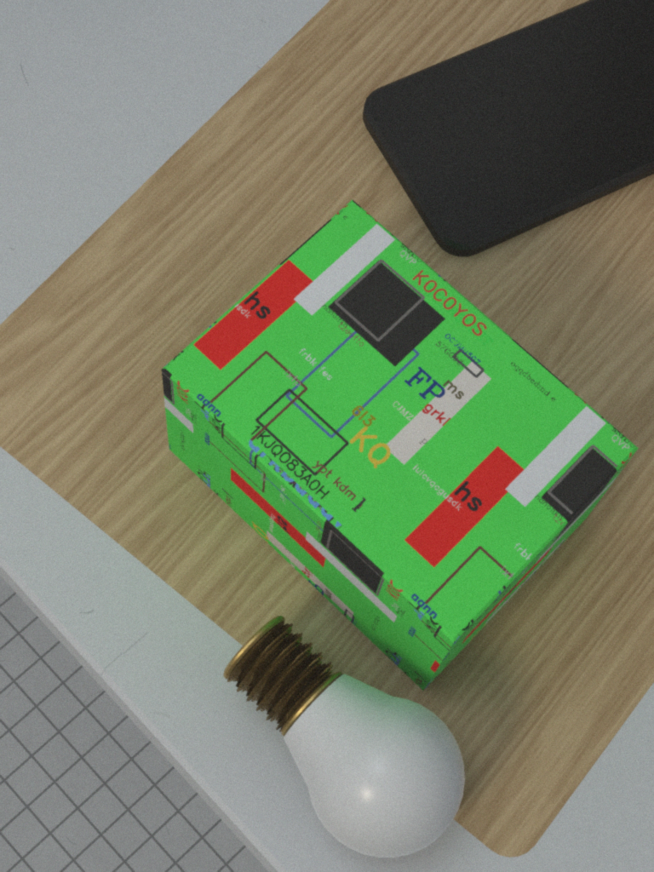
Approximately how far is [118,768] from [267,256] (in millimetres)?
691

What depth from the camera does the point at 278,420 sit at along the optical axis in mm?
417

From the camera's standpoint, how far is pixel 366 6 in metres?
0.551

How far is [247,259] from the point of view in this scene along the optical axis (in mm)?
510

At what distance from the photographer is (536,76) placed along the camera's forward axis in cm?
53.5

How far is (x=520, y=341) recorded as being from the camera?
505 millimetres

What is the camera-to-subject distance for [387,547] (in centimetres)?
40.6

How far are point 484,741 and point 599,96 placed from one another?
236 millimetres

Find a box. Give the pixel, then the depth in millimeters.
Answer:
(388, 439), 417 millimeters

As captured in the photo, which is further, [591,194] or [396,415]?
[591,194]

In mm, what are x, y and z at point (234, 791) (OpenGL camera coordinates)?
(-28, -107, -445)

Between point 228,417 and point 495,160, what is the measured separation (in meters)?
0.164

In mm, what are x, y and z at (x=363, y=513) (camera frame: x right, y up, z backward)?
(10, -22, -409)

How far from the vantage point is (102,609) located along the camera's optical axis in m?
0.462

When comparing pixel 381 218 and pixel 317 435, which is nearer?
pixel 317 435

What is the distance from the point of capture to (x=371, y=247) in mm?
439

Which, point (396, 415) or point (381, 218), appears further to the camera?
point (381, 218)
